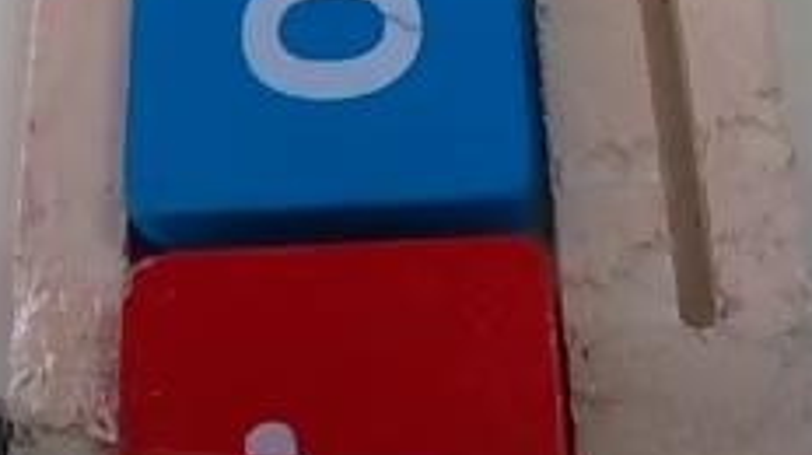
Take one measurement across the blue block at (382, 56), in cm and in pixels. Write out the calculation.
Actual size ≈ 3.0 cm
Edges: (131, 69), (526, 50)
Apparent size = √((526 − 131)² + (69 − 50)²) = 395 px
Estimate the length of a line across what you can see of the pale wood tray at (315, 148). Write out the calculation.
Actual size ≈ 5.8 cm
Edges: (26, 148), (789, 148)
Apparent size = 789 − 26 = 763 px
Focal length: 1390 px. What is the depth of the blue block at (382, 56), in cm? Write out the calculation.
Distance = focal length × actual size ÷ apparent size = 1390 × 3.0 ÷ 395 = 10.6 cm
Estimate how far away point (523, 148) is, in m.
0.097
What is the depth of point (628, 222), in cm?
10.2
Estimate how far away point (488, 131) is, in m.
0.098
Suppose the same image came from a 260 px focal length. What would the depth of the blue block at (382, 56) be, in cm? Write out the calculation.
Distance = focal length × actual size ÷ apparent size = 260 × 3.0 ÷ 395 = 2.0 cm
